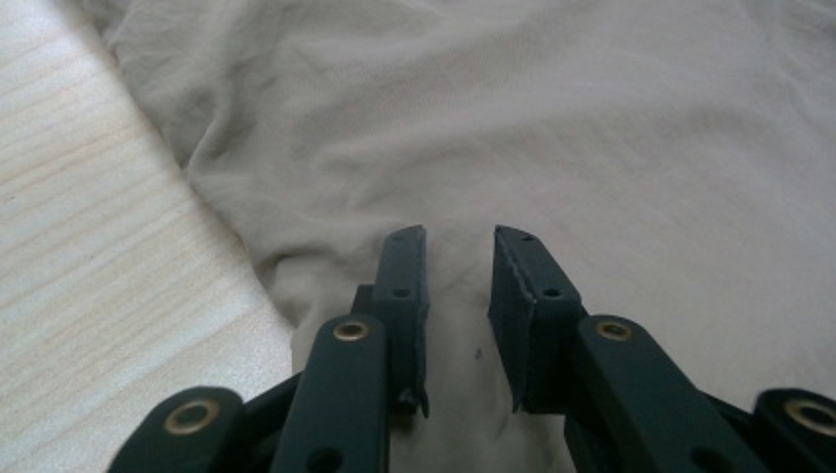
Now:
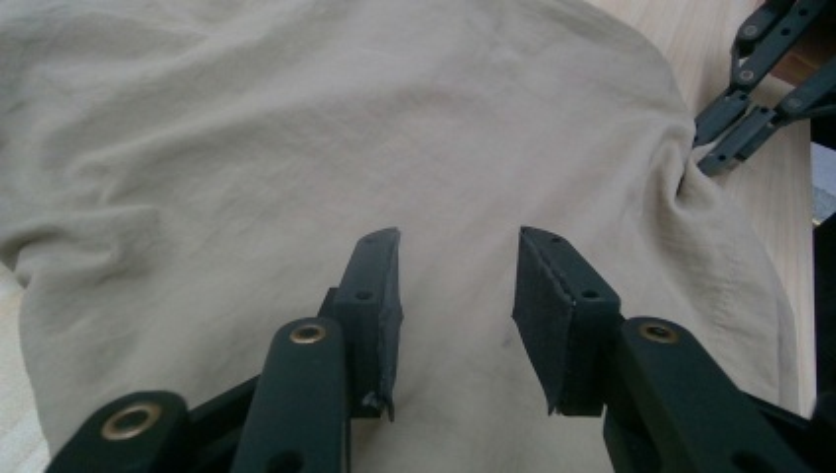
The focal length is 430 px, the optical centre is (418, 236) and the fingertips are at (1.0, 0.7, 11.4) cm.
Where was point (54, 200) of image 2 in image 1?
[305, 200]
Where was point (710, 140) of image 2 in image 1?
out of view
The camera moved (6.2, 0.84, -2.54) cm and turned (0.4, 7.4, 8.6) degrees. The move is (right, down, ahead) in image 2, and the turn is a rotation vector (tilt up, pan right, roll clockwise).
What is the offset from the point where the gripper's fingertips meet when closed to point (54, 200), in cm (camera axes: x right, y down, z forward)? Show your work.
Match in image 1: (305, 200)
Lens distortion: small
Without the rotation = (305, 200) rotated by (-0.4, -7.4, -8.6) degrees = (239, 224)
Parallax in x = 239 - 54 = 185 px
Pixels from centre = 239 - 418 = -179 px
Depth = (focal length × move right - pixels from centre × move ahead) / parallax = (430 × 6.2 - (-179) × (-2.54)) / 185 = (2666 - 454.66) / 185 = 2211.34 / 185 = 12.0 cm
Right of the camera = (x - centre x) × depth / focal length = (54 - 418) × 12.0 / 430 = -10.2 cm
Down from the camera = (y - centre y) × depth / focal length = (200 - 236) × 12.0 / 430 = -1.0 cm
Offset = (right, down, depth) - fingertips = (-10.2, -1.0, 12.0) - (1.0, 0.7, 11.4) = (-11.2, -1.7, 0.6) cm
Would closing now pinch that exact spot? no
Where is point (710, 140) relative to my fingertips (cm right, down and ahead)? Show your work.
Match in image 1: out of view, so can't triangulate
Depth ≈ 22.4 cm
Right of the camera ≈ 15.4 cm
Down from the camera ≈ -5.1 cm
Offset = (right, down, depth) - fingertips = (15.4, -5.1, 22.4) - (1.0, 0.7, 11.4) = (14.4, -5.8, 11.0) cm
Would closing now pinch that exact spot? no
